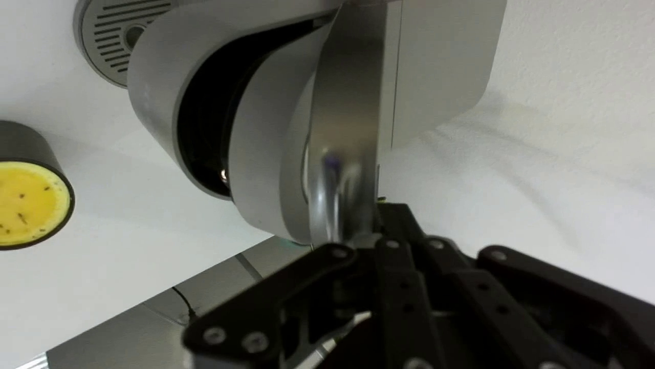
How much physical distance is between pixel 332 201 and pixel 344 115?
0.032m

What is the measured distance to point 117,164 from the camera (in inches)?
17.64

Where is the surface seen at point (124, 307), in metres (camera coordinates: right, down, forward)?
(-0.300, 0.178, 0.553)

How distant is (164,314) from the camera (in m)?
0.965

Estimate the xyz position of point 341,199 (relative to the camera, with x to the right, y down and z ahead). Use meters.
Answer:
(0.005, 0.005, 0.139)

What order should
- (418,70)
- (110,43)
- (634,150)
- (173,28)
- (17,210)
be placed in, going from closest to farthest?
(173,28) → (418,70) → (17,210) → (110,43) → (634,150)

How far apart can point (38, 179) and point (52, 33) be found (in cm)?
14.3

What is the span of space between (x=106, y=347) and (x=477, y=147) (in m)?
0.961

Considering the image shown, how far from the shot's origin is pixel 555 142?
0.533 m

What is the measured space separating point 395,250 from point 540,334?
5.1 cm

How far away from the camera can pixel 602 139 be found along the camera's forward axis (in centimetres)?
48.6

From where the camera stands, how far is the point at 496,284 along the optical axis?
0.099 meters

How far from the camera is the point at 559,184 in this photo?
0.554 meters

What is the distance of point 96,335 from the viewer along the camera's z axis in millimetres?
933

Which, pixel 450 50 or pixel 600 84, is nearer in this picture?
pixel 450 50

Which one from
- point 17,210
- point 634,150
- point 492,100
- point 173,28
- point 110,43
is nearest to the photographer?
point 173,28

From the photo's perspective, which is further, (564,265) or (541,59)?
(564,265)

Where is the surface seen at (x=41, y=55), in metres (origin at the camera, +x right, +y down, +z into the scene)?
(-0.272, -0.124, 0.357)

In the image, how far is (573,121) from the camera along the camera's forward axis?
0.503 m

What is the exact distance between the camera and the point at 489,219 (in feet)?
2.226

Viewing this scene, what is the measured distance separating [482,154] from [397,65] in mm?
436

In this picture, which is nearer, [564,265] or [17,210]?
[17,210]

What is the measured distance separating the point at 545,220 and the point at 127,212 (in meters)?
0.614
